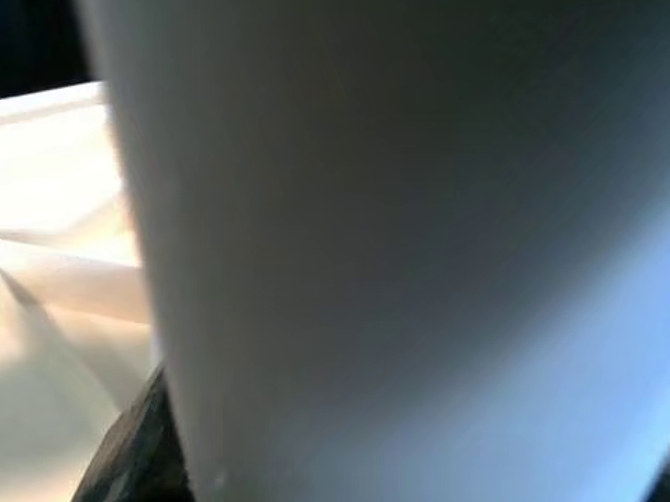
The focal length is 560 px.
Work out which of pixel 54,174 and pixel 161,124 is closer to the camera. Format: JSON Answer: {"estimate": "pixel 161,124"}
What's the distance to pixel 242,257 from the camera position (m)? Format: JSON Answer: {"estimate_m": 0.05}
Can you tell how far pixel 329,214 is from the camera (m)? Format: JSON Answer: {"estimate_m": 0.05}
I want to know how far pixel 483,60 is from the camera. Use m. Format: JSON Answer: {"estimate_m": 0.04}
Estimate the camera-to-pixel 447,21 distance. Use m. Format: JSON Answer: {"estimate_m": 0.04}
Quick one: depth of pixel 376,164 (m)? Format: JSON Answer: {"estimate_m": 0.05}
